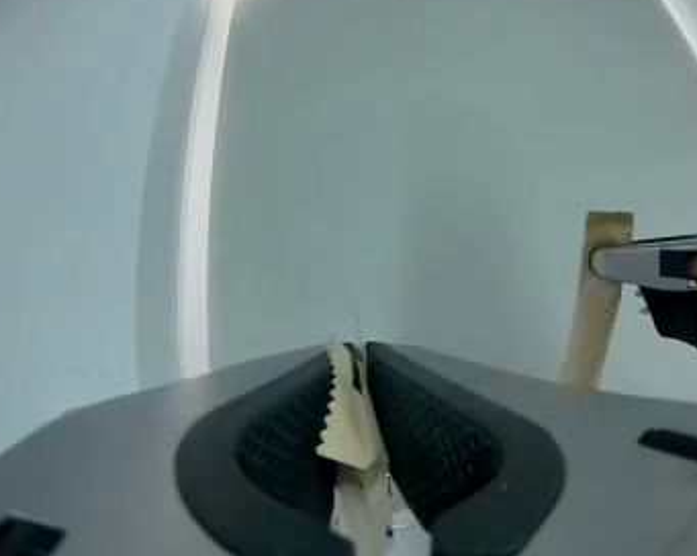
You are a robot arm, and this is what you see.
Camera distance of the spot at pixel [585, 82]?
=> Approx. 57 centimeters
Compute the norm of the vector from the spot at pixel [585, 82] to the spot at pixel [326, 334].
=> Approx. 88 centimeters
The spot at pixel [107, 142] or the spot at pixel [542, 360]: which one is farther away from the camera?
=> The spot at pixel [542, 360]
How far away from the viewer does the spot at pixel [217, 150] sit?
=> Approx. 62 centimeters
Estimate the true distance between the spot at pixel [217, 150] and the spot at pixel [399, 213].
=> Approx. 43 centimeters
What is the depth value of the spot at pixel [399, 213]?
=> Approx. 59 centimeters
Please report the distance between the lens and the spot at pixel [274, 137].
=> Approx. 61 centimeters
